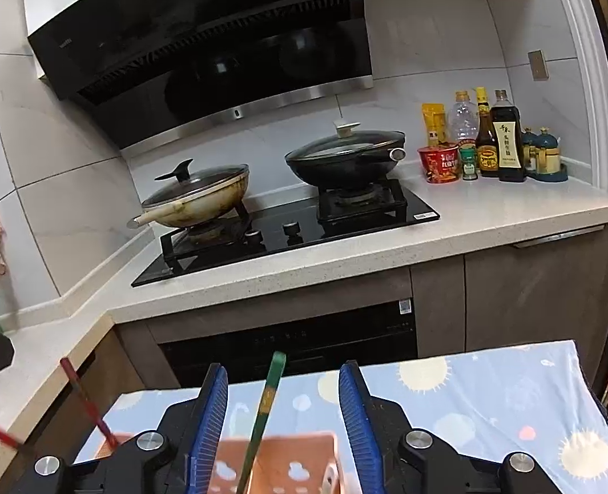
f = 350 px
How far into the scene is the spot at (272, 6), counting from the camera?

73 cm

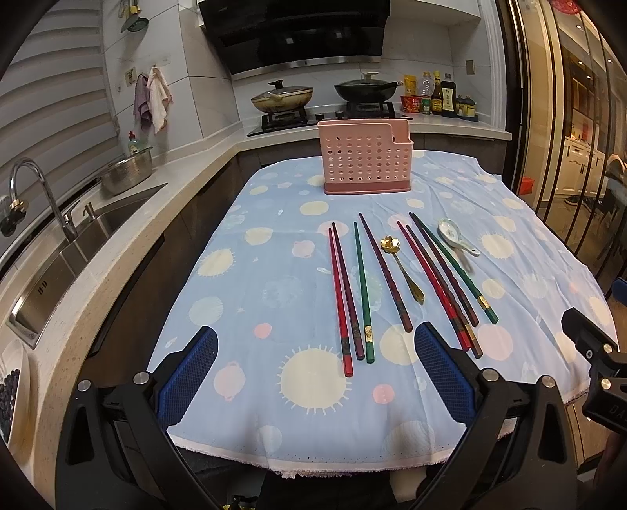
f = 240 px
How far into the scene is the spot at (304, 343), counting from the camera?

23 cm

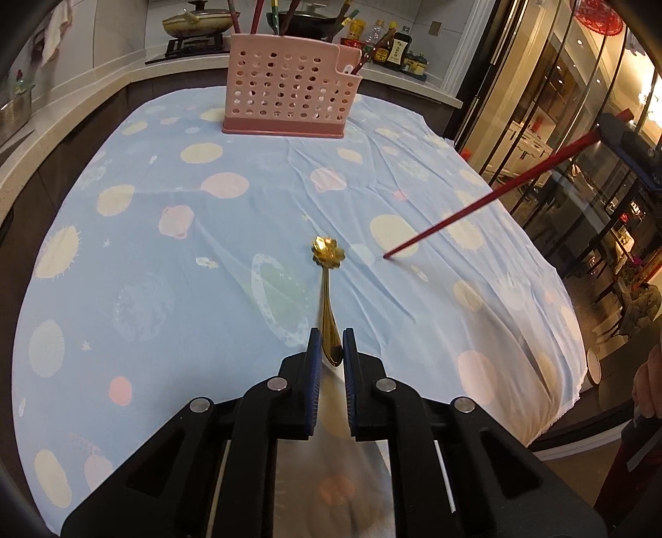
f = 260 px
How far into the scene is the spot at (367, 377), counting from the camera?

9 cm

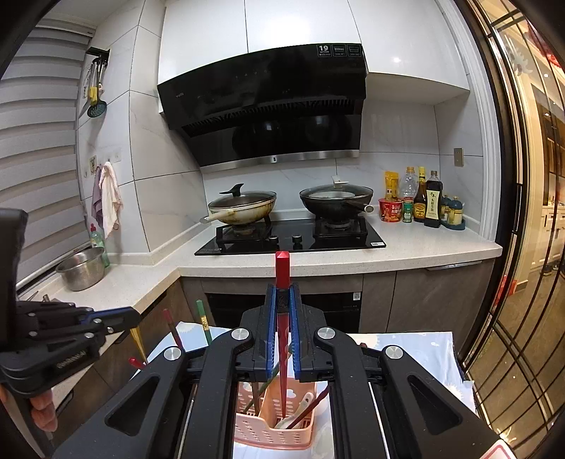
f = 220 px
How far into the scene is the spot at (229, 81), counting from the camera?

70 cm

